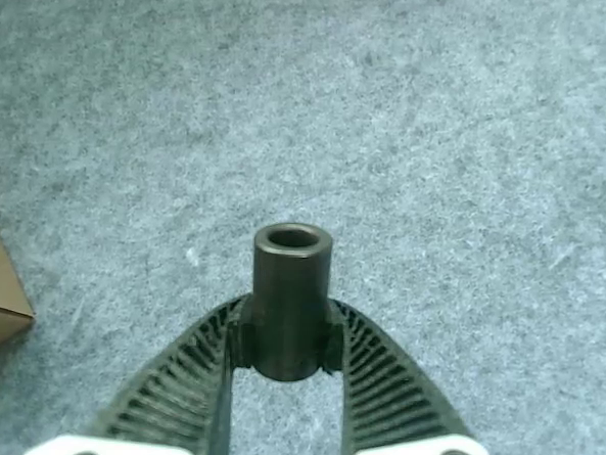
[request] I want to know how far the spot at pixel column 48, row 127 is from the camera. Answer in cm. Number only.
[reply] 23.6
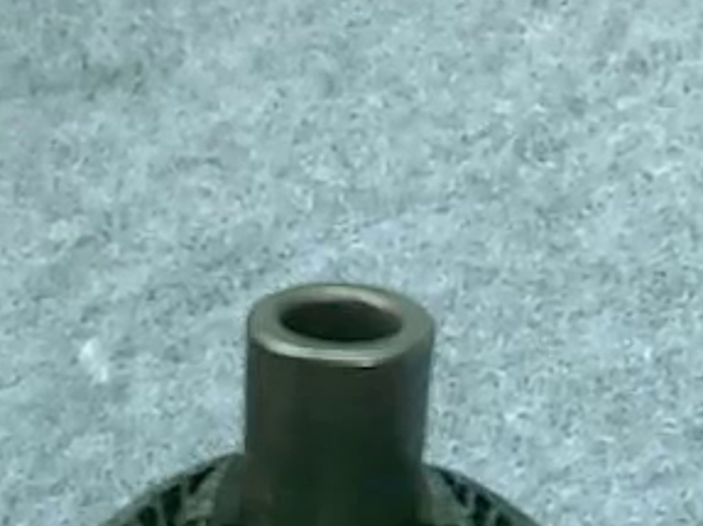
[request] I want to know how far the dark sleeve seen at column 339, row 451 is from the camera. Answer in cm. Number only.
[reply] 10.1
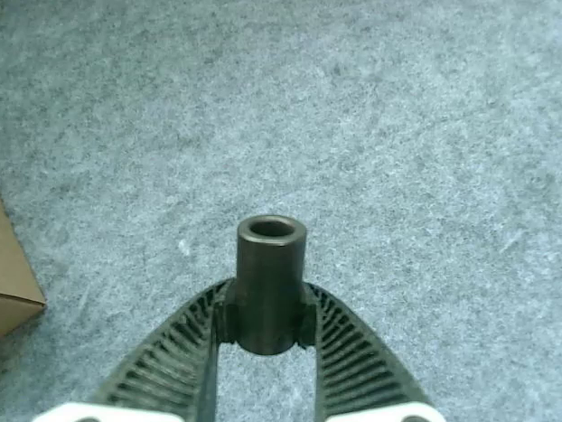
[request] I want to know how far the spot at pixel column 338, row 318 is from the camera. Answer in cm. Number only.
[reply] 10.6
